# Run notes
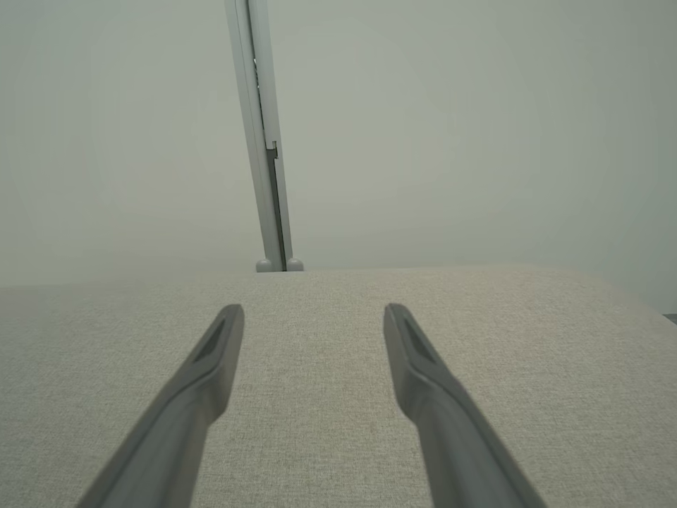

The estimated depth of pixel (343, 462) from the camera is 21.9 cm.
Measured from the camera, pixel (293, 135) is 71.1 cm away.
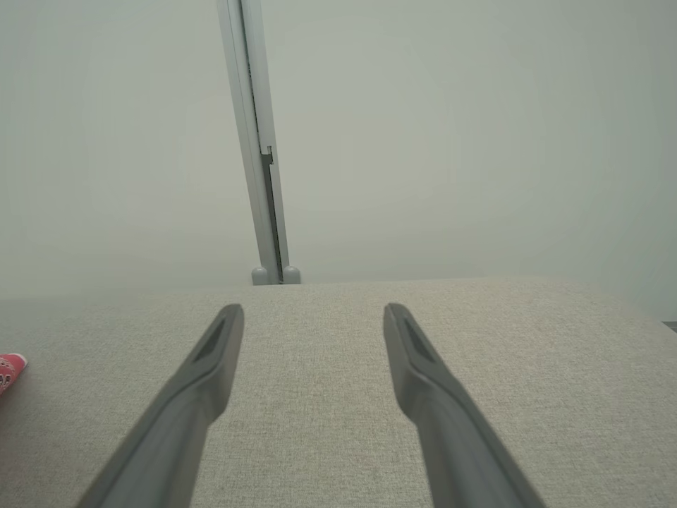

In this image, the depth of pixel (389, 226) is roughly 76.4 cm.
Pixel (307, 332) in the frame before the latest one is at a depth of 34.4 cm.
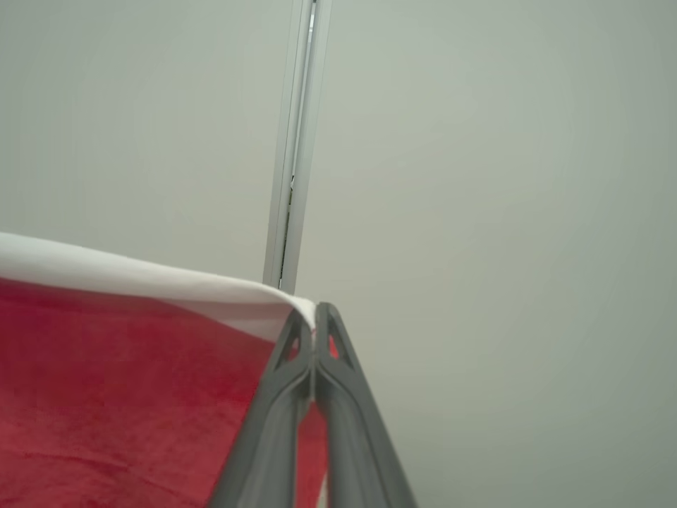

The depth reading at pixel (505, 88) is 68.4 cm.
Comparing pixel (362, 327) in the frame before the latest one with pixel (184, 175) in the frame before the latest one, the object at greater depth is pixel (184, 175) in the frame before the latest one.
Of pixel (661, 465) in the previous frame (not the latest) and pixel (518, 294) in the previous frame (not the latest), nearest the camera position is pixel (661, 465) in the previous frame (not the latest).
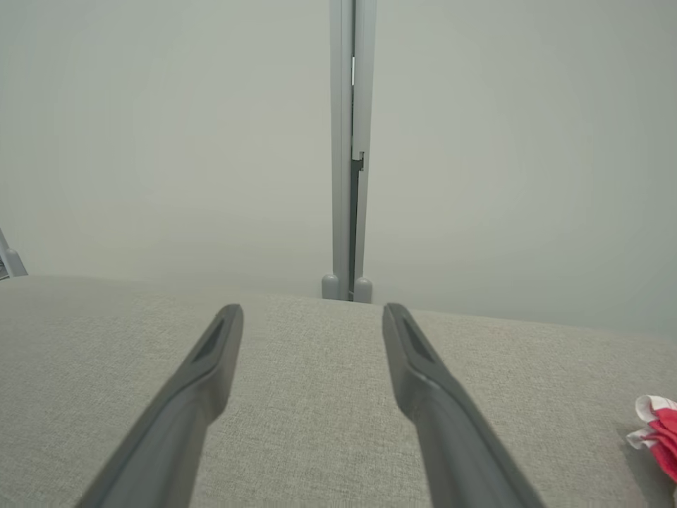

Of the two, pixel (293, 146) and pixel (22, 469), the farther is pixel (293, 146).
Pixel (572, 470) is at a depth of 23.6 cm.
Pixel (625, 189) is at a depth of 60.8 cm.
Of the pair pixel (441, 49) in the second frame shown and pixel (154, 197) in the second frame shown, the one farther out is pixel (154, 197) in the second frame shown.
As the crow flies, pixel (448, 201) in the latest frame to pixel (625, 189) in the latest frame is 27.6 cm.
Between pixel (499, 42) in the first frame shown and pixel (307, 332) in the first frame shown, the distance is 62.1 cm.
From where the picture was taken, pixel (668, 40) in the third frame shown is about 66.4 cm away.
